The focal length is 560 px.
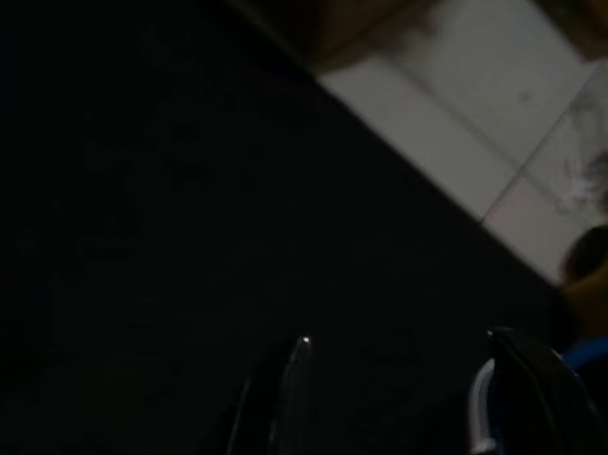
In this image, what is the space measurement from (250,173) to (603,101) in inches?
26.20

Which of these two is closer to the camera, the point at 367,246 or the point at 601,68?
the point at 367,246

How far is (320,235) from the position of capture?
2.771ft

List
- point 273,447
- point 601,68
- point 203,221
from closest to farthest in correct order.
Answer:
1. point 273,447
2. point 203,221
3. point 601,68

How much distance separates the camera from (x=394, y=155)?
0.904 meters

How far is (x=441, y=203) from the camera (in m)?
0.889

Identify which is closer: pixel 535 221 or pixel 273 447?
pixel 273 447

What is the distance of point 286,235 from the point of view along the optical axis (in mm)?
839

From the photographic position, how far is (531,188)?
0.927m

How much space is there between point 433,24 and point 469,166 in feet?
0.888

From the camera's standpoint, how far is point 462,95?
3.150ft

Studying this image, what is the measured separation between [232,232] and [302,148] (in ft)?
0.573

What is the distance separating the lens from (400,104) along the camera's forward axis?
93.5cm

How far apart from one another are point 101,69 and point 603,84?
87.7 centimetres

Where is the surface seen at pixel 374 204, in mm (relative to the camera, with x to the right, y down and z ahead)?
(110, -35, 871)

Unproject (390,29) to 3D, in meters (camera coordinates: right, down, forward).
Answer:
(0.151, -0.340, 0.975)

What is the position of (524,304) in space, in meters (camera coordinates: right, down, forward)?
(0.349, 0.121, 0.856)

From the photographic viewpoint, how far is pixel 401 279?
83.8 cm

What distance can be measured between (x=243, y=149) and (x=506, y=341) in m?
0.804

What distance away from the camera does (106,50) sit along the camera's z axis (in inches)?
35.53

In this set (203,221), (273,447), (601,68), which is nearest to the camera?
(273,447)

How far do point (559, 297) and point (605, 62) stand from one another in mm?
490
